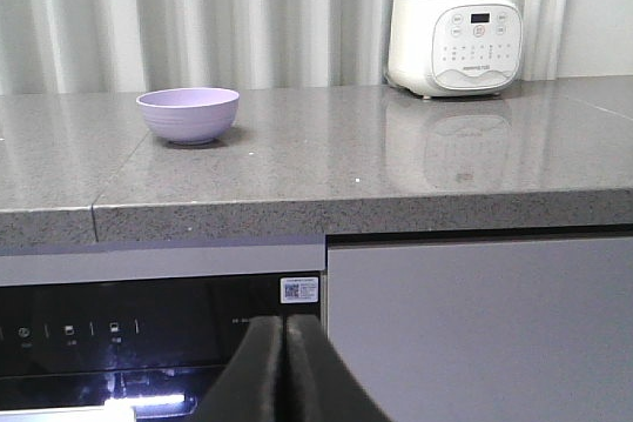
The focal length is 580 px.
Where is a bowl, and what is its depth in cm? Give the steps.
Location: (188, 116)
Opposite edges: (143, 115), (235, 115)
Apparent size = 235 - 143 = 92 px
Real size ≈ 11.4 cm
Distance from the camera = focal length × real size / apparent size = 580 × 11.4 / 92 = 71.9 cm
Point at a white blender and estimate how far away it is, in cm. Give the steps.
Location: (455, 46)
Opposite edges: (391, 23), (522, 23)
Apparent size = 522 - 391 = 131 px
Real size ≈ 21.2 cm
Distance from the camera = focal length × real size / apparent size = 580 × 21.2 / 131 = 93.9 cm
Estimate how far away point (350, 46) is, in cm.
116.3
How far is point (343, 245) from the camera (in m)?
0.596
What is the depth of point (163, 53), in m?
1.152
